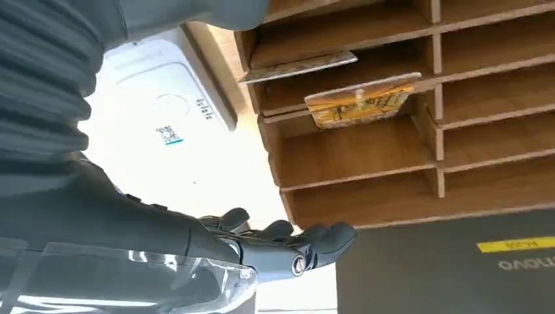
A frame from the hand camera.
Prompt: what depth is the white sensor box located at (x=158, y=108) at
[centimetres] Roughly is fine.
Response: 26 centimetres.

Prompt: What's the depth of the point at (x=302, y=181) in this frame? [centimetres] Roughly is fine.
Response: 19 centimetres.

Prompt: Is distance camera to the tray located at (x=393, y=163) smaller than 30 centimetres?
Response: Yes.

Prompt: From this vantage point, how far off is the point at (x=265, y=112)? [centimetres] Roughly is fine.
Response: 17 centimetres.

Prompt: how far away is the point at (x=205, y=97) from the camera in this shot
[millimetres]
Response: 253 millimetres.

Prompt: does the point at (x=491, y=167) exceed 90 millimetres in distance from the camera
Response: Yes.

